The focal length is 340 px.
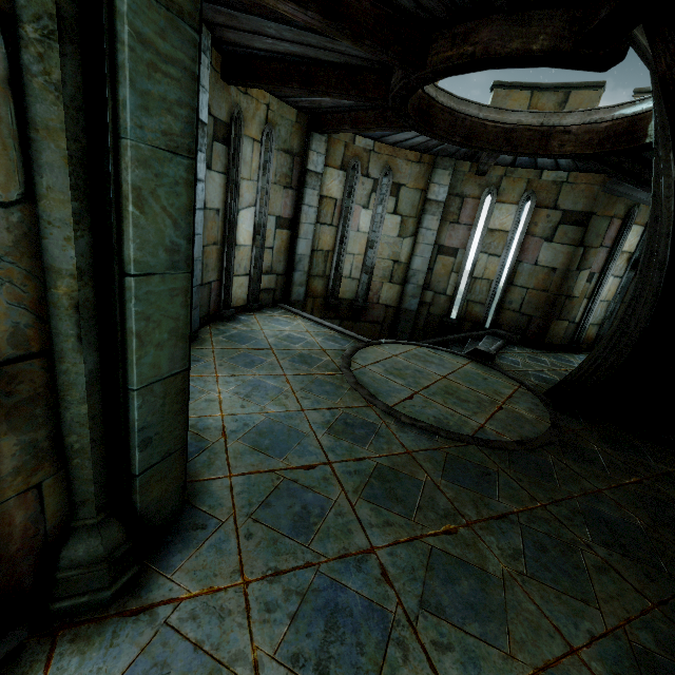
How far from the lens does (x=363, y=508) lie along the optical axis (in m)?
2.86

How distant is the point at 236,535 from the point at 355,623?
975mm

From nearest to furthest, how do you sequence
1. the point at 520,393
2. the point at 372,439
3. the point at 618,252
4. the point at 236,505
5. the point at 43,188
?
the point at 43,188 → the point at 236,505 → the point at 372,439 → the point at 520,393 → the point at 618,252

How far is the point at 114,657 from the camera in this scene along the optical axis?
1.70m

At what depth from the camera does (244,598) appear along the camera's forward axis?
205cm

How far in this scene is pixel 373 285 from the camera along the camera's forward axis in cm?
954

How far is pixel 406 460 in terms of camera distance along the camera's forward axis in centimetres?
357

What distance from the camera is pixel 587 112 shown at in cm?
525

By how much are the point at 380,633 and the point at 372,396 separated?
2.89 meters

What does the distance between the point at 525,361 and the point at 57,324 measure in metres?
8.24

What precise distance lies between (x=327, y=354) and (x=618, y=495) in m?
4.17

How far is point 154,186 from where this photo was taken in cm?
158

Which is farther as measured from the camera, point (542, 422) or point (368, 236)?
point (368, 236)

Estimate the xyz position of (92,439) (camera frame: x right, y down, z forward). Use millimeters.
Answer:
(-1223, 508, 1684)

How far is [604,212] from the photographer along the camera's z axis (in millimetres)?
7688

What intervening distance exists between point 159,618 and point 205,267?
4894 millimetres

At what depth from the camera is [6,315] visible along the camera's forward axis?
1.30 meters

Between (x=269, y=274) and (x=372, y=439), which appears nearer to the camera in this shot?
(x=372, y=439)

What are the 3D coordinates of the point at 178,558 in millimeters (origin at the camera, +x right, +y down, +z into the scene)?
(-1039, 1446, 2209)

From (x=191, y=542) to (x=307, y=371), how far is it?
3013mm

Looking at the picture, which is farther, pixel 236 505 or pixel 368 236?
pixel 368 236

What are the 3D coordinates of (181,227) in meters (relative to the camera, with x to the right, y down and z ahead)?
(-0.82, -0.58, 1.79)

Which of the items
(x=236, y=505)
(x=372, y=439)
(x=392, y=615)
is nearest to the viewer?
(x=392, y=615)
